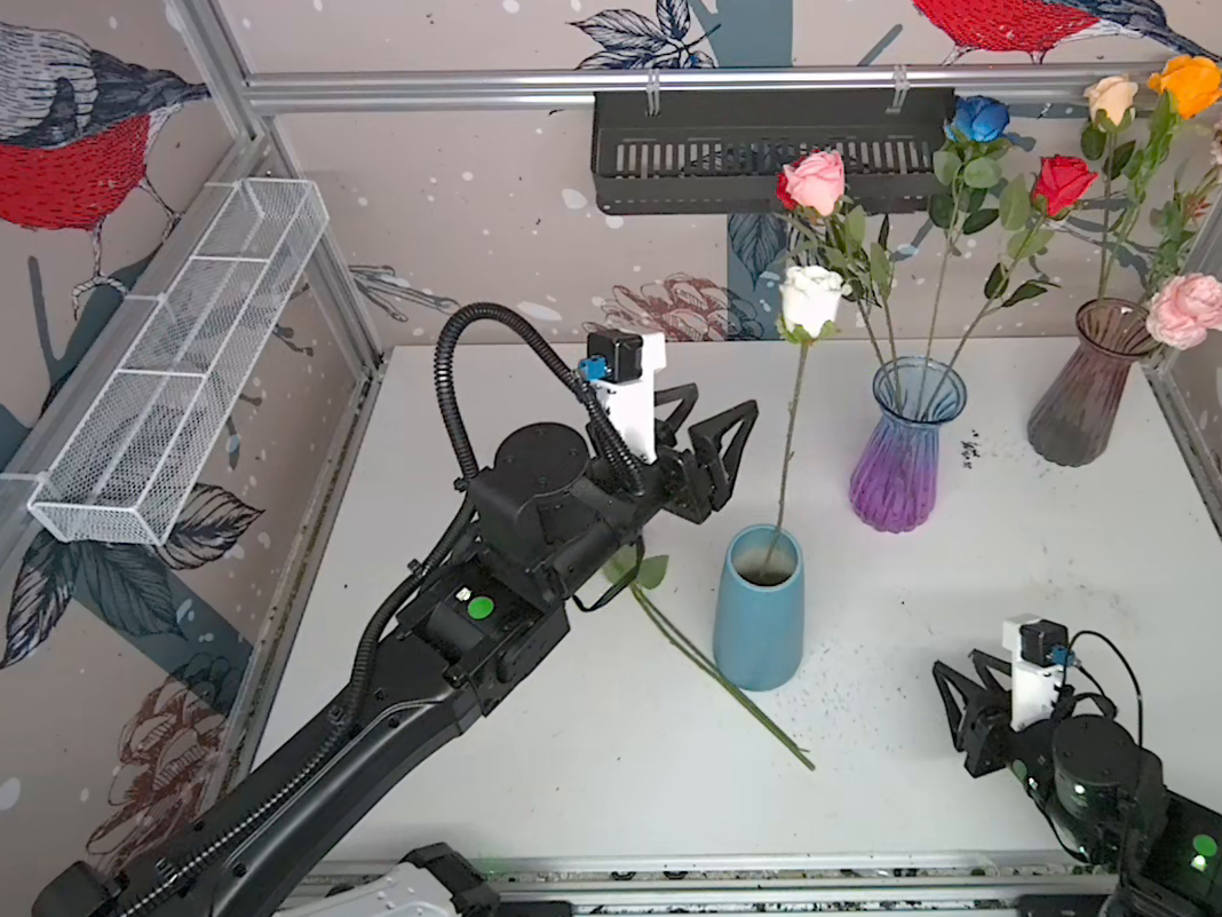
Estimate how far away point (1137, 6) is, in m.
0.929
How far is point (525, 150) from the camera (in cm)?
105.3
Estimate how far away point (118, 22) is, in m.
0.797
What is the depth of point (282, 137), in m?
1.021
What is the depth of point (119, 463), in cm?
72.1
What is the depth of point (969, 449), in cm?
113.3
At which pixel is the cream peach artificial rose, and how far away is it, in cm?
(1111, 101), 90.2 cm
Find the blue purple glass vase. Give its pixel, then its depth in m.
(896, 473), 1.098 m
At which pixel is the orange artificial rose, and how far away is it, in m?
(1188, 86), 0.887 m
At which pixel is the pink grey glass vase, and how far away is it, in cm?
(1072, 420), 107.2 cm
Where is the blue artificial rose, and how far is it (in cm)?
(967, 167), 85.3 cm
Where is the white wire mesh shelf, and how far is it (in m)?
(174, 358), 0.807 m
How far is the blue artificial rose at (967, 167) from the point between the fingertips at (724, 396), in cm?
39.2
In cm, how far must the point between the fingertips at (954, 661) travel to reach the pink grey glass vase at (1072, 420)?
41.9
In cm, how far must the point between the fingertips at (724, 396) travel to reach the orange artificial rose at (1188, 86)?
63.7
